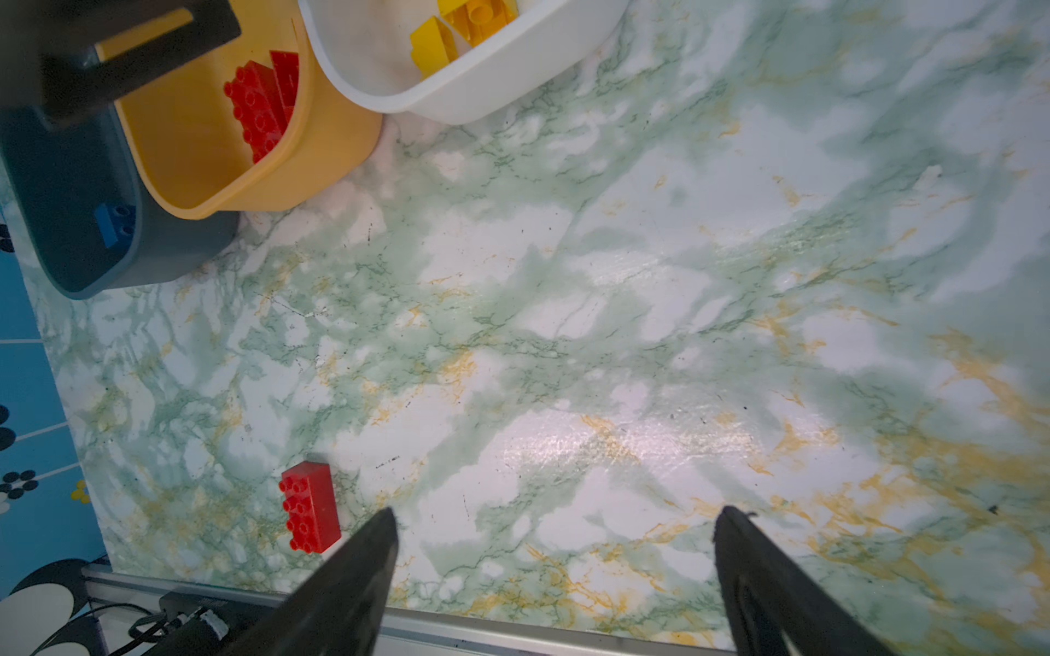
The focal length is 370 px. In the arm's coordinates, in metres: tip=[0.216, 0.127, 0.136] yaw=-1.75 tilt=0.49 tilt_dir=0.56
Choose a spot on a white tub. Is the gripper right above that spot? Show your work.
White tub: at (359, 30)
Where the gripper would land: (620, 388)
Offset right in the picture ≈ -0.139 m
Offset up in the picture ≈ 0.185 m
Picture right, in the arm's axes = (cos(yaw), sin(yaw)) = (cos(-1.75), sin(-1.75)) = (-0.178, -0.984)
Picture up, in the arm's axes = (-sin(yaw), cos(yaw)) = (0.984, -0.178)
Move = offset right × picture right + offset up × picture up = -0.139 × (-0.178, -0.984) + 0.185 × (0.984, -0.178) = (0.207, 0.104) m
Target = tip + move = (0.216, 0.127) + (0.207, 0.104) = (0.423, 0.231) m
Distance to move = √(0.207² + 0.104²) = 0.232 m
Lined up (within 0.02 m)? 0.232 ≥ 0.02, so no
